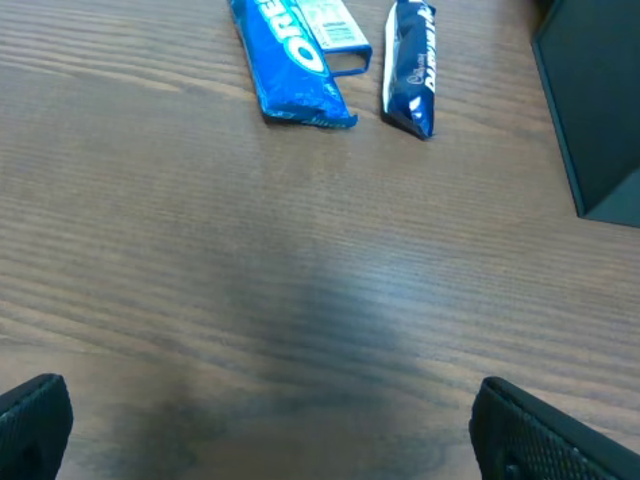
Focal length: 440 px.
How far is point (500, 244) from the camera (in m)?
0.24
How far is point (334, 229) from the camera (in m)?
0.24
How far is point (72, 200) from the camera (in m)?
0.24
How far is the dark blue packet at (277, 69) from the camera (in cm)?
27.1
